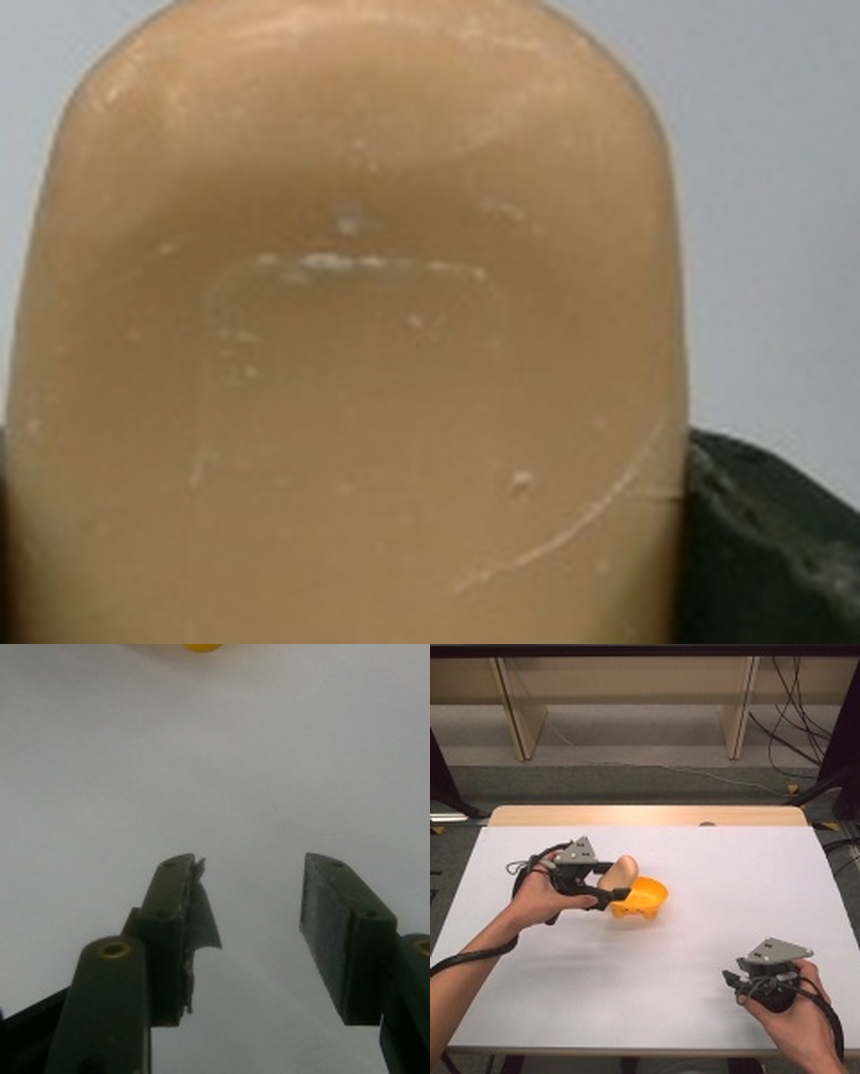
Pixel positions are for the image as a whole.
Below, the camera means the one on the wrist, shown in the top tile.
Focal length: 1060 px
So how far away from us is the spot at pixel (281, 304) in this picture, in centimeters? 7.9 cm
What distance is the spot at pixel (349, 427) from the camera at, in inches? 3.1 in
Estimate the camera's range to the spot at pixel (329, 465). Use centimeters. 7.9 cm
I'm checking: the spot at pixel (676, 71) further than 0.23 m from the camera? yes
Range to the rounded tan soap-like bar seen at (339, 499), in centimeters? 7.9 cm
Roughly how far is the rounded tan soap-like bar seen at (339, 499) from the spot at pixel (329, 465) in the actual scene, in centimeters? 0.3 cm
